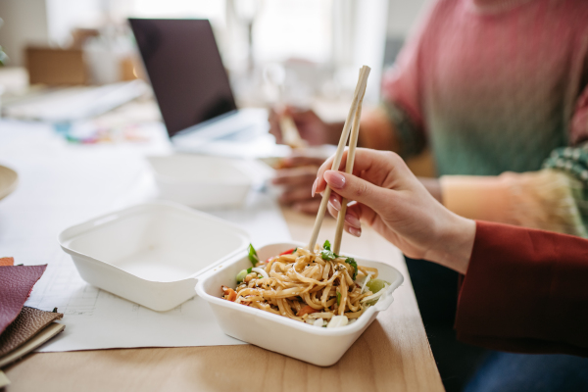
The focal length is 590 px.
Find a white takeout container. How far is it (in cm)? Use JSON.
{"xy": [284, 326], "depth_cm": 43.7}
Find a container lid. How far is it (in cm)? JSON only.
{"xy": [157, 240], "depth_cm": 62.4}
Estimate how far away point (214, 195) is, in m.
0.737
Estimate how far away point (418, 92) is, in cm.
111.3
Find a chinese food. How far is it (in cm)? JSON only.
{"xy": [308, 286], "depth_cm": 48.6}
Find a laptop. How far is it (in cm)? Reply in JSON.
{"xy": [192, 83], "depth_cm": 92.5}
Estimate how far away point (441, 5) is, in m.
1.066
